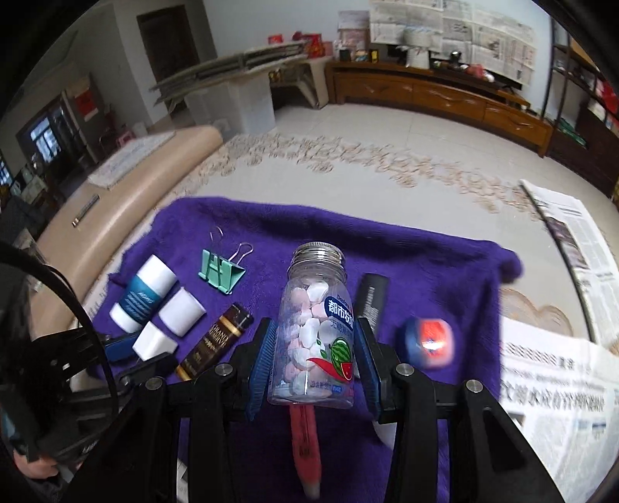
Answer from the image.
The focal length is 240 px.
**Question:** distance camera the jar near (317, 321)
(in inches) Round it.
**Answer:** 4 inches

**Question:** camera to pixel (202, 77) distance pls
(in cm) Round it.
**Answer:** 87 centimetres

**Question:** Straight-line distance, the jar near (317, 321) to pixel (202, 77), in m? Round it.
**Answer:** 1.41 metres

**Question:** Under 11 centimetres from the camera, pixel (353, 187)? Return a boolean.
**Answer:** false

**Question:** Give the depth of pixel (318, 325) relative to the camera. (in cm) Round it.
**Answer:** 9 centimetres

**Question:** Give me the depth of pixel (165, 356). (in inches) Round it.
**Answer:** 6 inches

